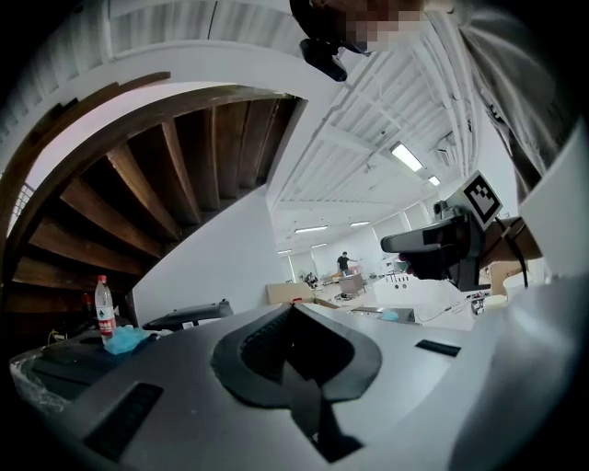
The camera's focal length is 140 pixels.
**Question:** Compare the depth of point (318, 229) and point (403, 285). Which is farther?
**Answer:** Point (318, 229).

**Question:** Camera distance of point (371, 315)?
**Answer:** 123 cm.

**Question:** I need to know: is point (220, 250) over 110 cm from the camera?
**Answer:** Yes.

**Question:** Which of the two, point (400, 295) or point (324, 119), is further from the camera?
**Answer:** Point (400, 295).

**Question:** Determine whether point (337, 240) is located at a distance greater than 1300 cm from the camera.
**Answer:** No.

